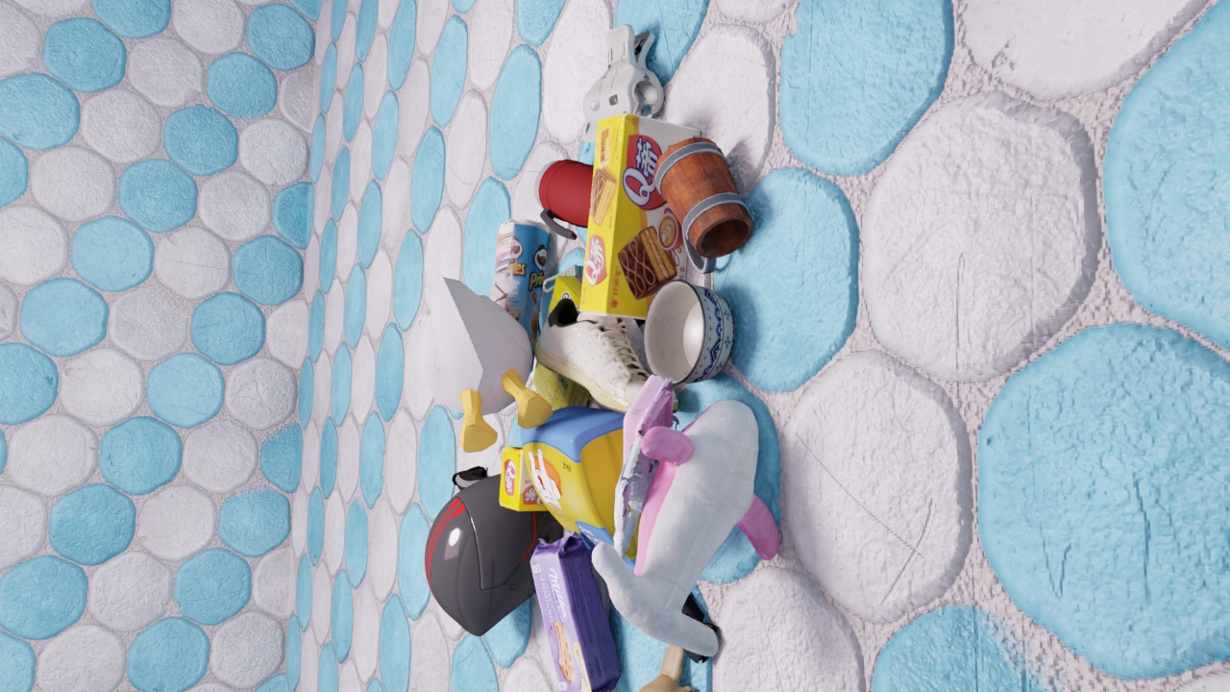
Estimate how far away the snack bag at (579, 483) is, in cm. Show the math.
Opposite edges: (593, 408), (593, 542)
Real span parallel to the image plane ≈ 16.9 cm
Span in pixels = 542 − 408 = 134 px
Focal length ≈ 880 px
Distance = focal length × real span ÷ span in pixels = 880 × 16.9 ÷ 134 = 111.0 cm
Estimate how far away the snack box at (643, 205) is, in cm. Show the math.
Opposite edges: (649, 118), (626, 317)
Real span parallel to the image plane ≈ 23.5 cm
Span in pixels = √((649 − 626)² + (317 − 118)²) = 200 px
Distance = focal length × real span ÷ span in pixels = 880 × 23.5 ÷ 200 = 103.4 cm
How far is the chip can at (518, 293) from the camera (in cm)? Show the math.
Opposite edges: (551, 234), (530, 352)
Real span parallel to the image plane ≈ 17.9 cm
Span in pixels = √((551 − 530)² + (352 − 234)²) = 120 px
Distance = focal length × real span ÷ span in pixels = 880 × 17.9 ÷ 120 = 131.3 cm
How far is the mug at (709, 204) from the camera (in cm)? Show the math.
Opposite edges: (676, 143), (728, 254)
Real span parallel to the image plane ≈ 13.5 cm
Span in pixels = √((728 − 676)² + (254 − 143)²) = 123 px
Distance = focal length × real span ÷ span in pixels = 880 × 13.5 ÷ 123 = 96.6 cm
